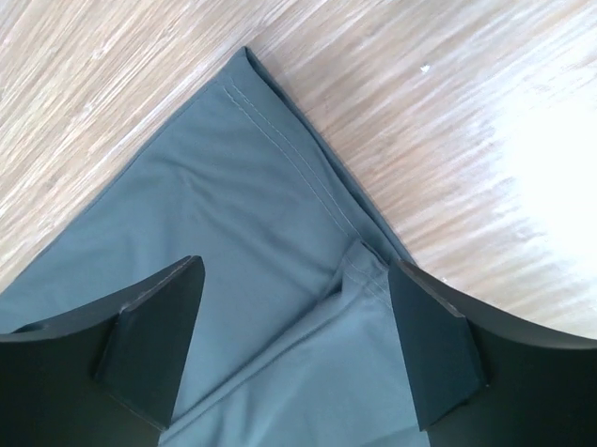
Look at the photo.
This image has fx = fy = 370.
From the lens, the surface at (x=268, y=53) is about 20 cm away.
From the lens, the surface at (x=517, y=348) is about 6 cm away.
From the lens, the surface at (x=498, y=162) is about 18 cm away.
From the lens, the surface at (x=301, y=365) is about 25 cm away.
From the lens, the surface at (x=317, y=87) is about 20 cm away.
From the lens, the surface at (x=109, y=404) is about 8 cm away.
